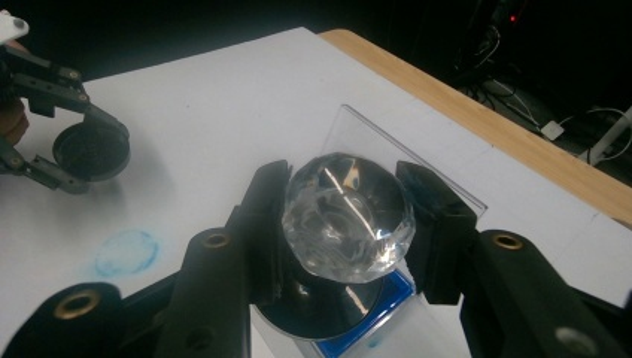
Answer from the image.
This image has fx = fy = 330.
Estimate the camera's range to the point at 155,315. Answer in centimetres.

roughly 6.4 centimetres

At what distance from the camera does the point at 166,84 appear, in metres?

roughly 0.443 metres

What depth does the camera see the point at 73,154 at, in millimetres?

roughly 264 millimetres

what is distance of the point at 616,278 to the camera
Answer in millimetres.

roughly 273 millimetres

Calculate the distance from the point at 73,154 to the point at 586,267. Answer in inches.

roughly 17.5 inches

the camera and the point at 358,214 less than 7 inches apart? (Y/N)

Y

